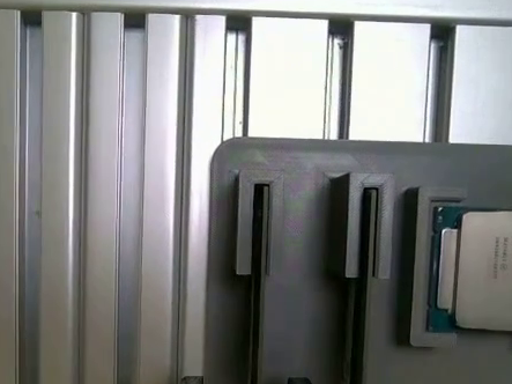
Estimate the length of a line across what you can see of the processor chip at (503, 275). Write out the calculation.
True span ≈ 4.2 cm
Edges: (501, 329), (506, 212)
Span in the image = √((506 − 501)² + (329 − 212)²) = 117 px
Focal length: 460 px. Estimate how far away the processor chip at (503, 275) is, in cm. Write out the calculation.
Depth = focal length × true span / span in the image = 460 × 4.2 / 117 = 16.5 cm
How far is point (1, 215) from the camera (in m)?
0.181
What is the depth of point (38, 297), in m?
0.184
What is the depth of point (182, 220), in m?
0.182
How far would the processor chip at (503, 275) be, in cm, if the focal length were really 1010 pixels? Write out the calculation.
Depth = focal length × true span / span in the image = 1010 × 4.2 / 117 = 36.3 cm
